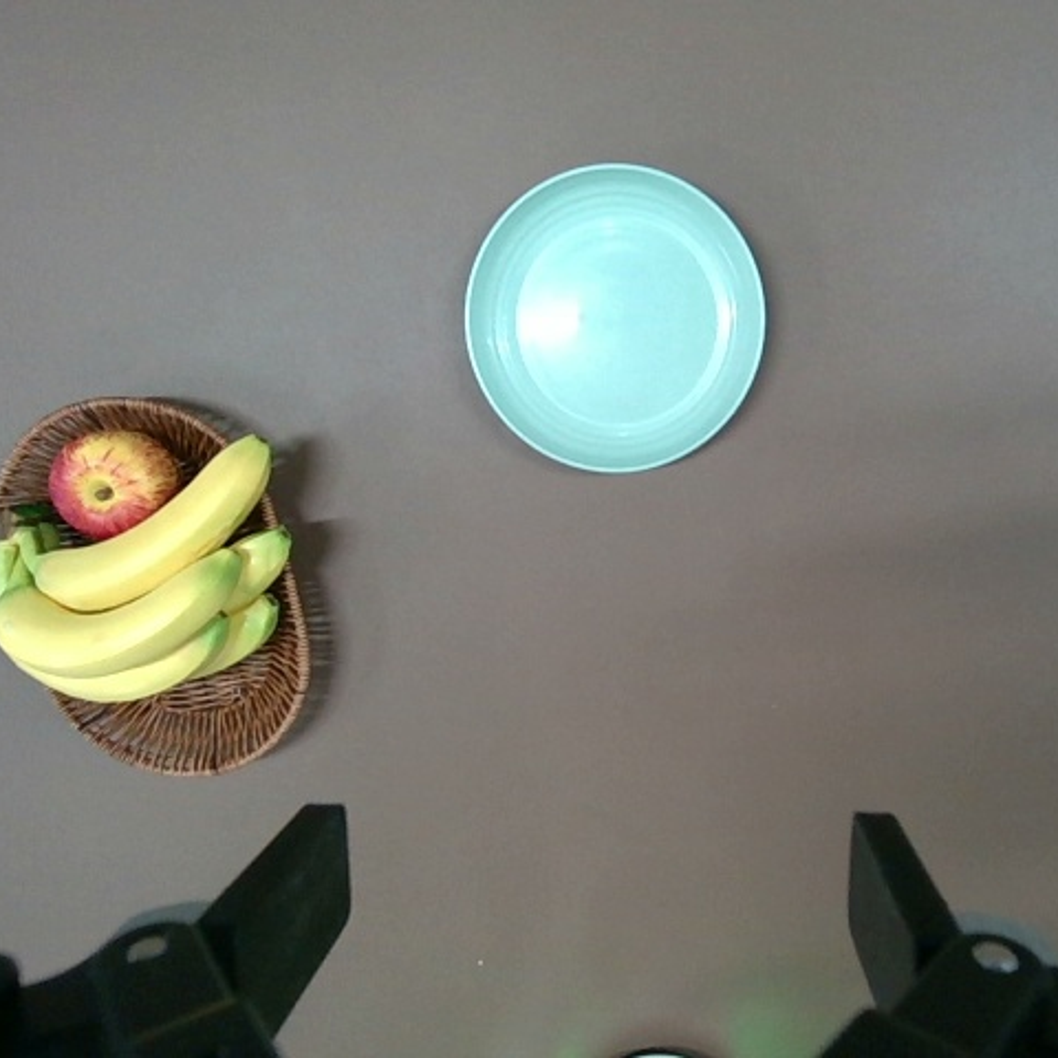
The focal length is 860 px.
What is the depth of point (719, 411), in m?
0.577
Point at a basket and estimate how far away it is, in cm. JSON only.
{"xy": [210, 726], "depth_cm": 64.0}
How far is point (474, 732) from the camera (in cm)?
65.1
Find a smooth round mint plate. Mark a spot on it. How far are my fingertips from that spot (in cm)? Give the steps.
Where the fingertips would meet: at (601, 861), depth: about 16.4 cm
Smooth round mint plate: at (616, 298), depth: about 57.8 cm
Ahead = object depth - fingertip depth = 57.8 - 16.4 = 41.4 cm
Right of the fingertips: about -1.6 cm
Down from the fingertips: about -22.5 cm
Total distance = sqrt(ahead^2 + right^2 + down^2) = sqrt(41.4^2 + (-1.6)^2 + (-22.5)^2) = 47.1 cm
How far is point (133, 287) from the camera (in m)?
0.587
